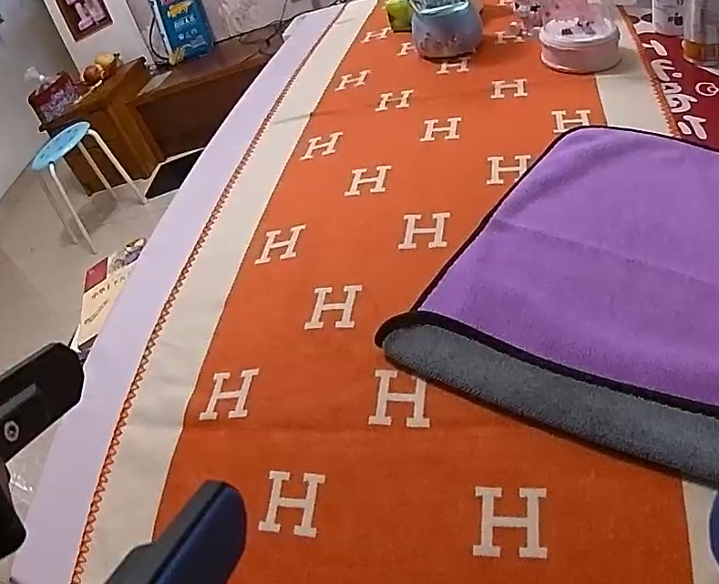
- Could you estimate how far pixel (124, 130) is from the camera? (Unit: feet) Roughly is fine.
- ~8 ft
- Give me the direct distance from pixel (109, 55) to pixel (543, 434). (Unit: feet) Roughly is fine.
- ~10 ft
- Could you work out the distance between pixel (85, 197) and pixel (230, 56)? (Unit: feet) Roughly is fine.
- ~4 ft
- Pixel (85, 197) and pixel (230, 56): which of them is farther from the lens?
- Pixel (85, 197)
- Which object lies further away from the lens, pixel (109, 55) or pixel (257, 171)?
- Pixel (109, 55)
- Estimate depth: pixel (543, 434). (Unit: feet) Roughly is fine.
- ~1 ft
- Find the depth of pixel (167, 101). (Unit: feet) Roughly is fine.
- ~8 ft
